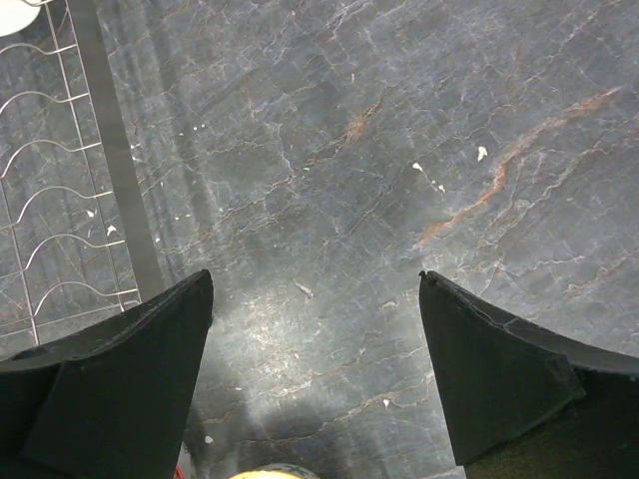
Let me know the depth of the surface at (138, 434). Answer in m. about 0.090 metres
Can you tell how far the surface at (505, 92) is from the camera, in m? about 0.283 metres
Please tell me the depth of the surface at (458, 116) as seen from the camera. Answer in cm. about 29.0 centimetres
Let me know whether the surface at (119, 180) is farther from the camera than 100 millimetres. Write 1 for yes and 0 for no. 1
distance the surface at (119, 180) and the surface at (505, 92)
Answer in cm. about 32.2 centimetres
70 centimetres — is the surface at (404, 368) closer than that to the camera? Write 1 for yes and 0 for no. 1
